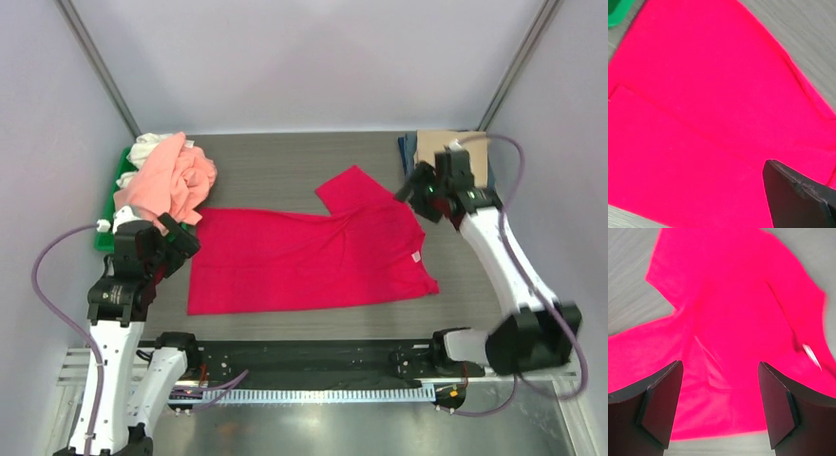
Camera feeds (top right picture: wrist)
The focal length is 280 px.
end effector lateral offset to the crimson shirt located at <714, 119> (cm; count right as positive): 3.5
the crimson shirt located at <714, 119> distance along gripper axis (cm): 18.1
